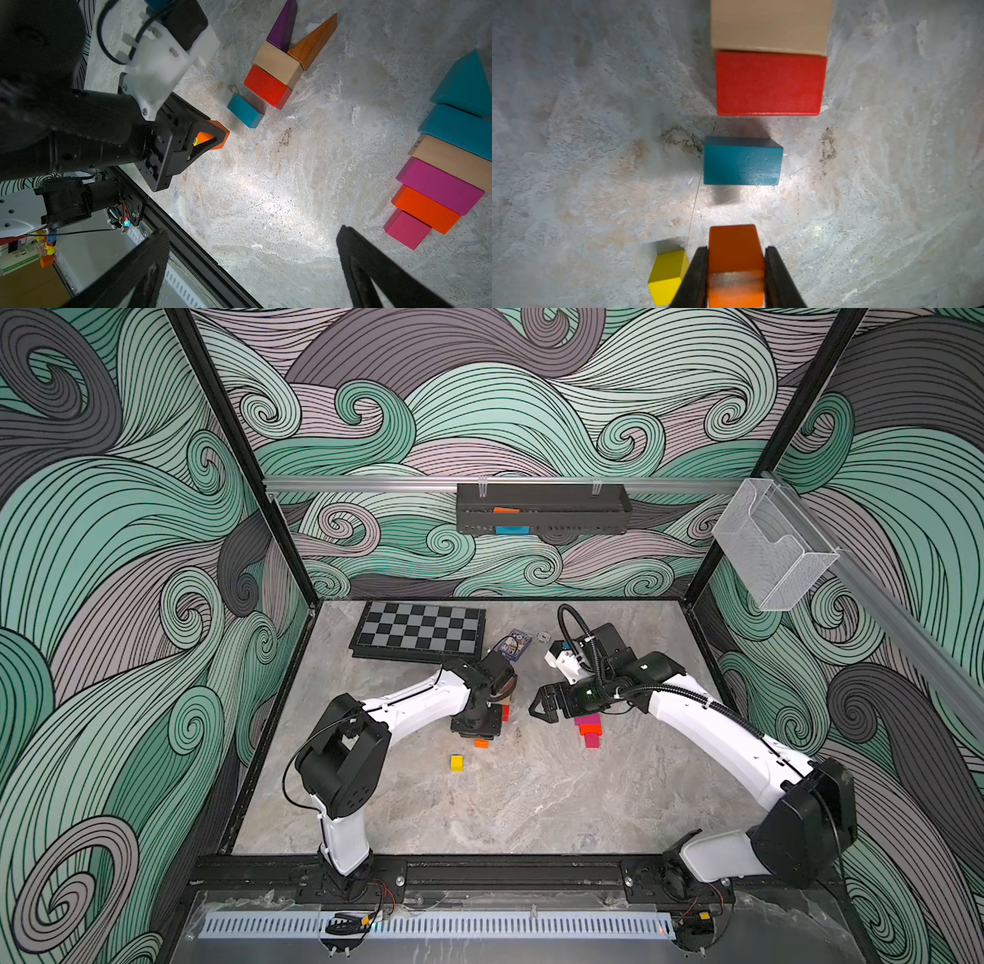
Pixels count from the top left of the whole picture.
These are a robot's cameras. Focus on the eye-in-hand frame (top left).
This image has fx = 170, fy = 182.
lateral/vertical alignment correction for the purple wooden wedge at <283, 27>
A: left: 1.6 inches; up: 4.8 inches B: left: 1.6 inches; down: 4.8 inches C: right: 1.6 inches; up: 4.8 inches D: right: 1.6 inches; down: 4.8 inches
Answer:
C
lateral/vertical alignment correction for the brown wooden wedge at <315, 42>
A: left: 3.0 inches; up: 4.1 inches B: right: 3.0 inches; up: 4.1 inches C: right: 3.0 inches; down: 4.1 inches D: left: 3.0 inches; down: 4.1 inches
Answer:
B
What's the distance to the brown wooden wedge at <315, 42> from the camera position?
A: 3.8 inches B: 8.4 inches C: 12.3 inches D: 5.7 inches
Answer:
B
how far do I still have to push forward to be even with the purple wooden wedge at <283, 27>
A: 8.2 inches B: 4.1 inches C: 5.8 inches
Answer:
A
